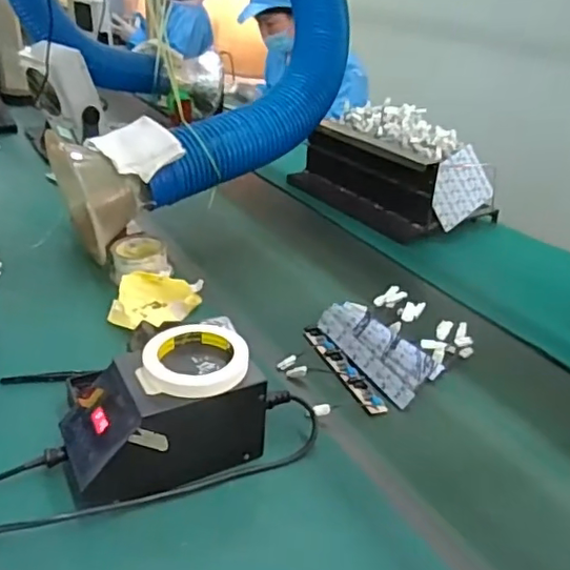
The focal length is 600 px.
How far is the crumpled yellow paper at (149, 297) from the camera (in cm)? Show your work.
Endpoints: (117, 290), (201, 302)
Actual size ~ 12.3 cm
Size in the image = sqrt((201 - 117)**2 + (302 - 290)**2) = 85 px
Depth = focal length * actual size / size in the image = 600 * 12.3 / 85 = 86.8 cm
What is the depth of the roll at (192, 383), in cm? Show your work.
Endpoints: (135, 371), (248, 371)
Actual size ~ 11.2 cm
Size in the image = 248 - 135 = 113 px
Depth = focal length * actual size / size in the image = 600 * 11.2 / 113 = 59.5 cm
